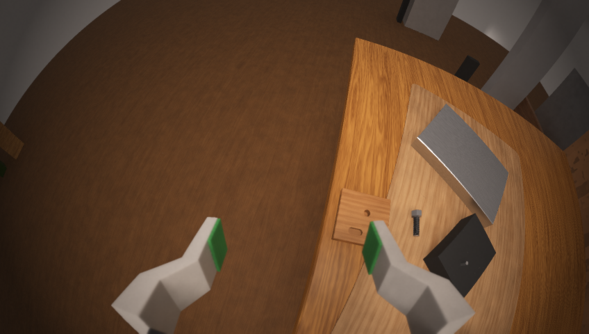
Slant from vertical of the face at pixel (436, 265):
0 deg
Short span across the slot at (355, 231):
7 millimeters
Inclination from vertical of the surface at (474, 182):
90 deg
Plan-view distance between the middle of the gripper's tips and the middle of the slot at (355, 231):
74 millimeters
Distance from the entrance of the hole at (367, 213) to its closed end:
8 millimeters
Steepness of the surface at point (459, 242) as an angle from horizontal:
0 deg
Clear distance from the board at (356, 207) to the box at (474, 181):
97 millimeters
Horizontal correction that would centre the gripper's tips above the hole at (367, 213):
96 millimeters
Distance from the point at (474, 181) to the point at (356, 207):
194 millimeters
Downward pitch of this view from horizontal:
63 deg
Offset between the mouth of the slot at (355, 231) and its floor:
4 millimeters
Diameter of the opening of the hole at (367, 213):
8 millimeters
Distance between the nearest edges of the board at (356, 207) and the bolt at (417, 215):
31 millimeters
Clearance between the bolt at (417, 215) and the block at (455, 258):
27 millimeters
